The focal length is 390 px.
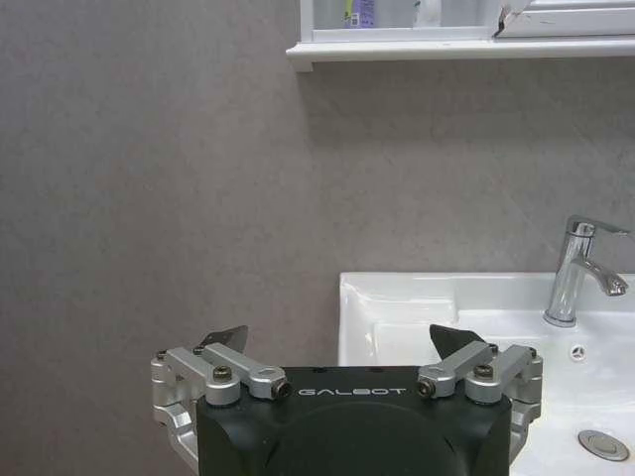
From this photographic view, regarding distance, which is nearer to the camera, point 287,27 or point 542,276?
point 287,27

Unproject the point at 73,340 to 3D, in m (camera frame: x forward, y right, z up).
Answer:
(0.845, -0.534, -0.213)

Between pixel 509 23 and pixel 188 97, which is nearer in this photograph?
pixel 509 23

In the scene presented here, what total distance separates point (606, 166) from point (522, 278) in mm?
244

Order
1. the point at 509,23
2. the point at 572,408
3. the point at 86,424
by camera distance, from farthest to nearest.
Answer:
the point at 86,424
the point at 572,408
the point at 509,23

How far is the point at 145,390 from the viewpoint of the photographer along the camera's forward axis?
866mm

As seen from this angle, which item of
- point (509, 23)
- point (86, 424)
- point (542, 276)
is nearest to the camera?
point (509, 23)

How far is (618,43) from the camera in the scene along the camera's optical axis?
534mm

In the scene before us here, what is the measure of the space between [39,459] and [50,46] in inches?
36.83

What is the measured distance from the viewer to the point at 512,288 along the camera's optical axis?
2.395ft

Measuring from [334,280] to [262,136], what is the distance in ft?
1.00

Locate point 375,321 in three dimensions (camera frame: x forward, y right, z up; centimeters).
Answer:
(69.7, 10.1, -14.1)

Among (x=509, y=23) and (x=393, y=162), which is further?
(x=393, y=162)

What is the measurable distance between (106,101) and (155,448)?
77.3 centimetres

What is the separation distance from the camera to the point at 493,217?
2.371 ft

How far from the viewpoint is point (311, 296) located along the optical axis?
786 mm

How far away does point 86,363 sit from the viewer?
2.819 feet

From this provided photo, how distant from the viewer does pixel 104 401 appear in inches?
34.84

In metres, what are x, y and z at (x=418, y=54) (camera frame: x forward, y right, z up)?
(0.558, 0.143, 0.272)

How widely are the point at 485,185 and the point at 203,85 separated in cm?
53.7

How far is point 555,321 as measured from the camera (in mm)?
691

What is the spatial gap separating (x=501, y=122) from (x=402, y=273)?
0.32m

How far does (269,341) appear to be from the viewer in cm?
81.9
